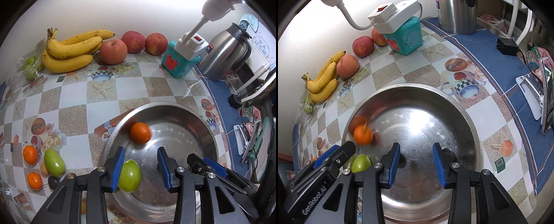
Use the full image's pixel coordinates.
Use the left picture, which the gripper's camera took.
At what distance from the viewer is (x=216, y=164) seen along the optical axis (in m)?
0.13

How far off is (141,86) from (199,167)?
0.20 m

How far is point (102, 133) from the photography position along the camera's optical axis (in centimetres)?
18.0

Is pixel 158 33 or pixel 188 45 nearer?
pixel 188 45

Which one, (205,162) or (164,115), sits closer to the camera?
(205,162)

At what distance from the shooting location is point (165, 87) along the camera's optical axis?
0.811 ft

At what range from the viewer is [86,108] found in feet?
0.61

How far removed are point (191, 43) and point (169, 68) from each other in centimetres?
11.6

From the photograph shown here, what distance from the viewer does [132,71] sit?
24.3 centimetres

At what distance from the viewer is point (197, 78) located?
0.30m

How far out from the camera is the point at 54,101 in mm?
176

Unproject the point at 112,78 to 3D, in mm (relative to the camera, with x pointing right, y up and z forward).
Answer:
(-62, 99, 223)

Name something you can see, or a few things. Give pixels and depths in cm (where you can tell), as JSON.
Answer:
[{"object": "steel kettle", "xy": [224, 53]}, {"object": "orange", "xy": [140, 132], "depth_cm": 16.8}, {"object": "green fruit", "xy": [130, 176], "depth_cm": 13.8}, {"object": "power strip", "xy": [190, 49], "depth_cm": 16.2}, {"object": "dark fruit", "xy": [53, 182]}, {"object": "steel bowl", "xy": [198, 124], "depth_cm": 20.2}]

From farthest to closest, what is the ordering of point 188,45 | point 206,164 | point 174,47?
point 174,47 > point 188,45 > point 206,164

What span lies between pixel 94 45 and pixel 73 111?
0.542 ft

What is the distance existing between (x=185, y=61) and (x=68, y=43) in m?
0.30

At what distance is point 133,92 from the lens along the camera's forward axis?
0.726 ft

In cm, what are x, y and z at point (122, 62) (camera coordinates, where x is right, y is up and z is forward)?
(-4.6, 15.9, 25.1)
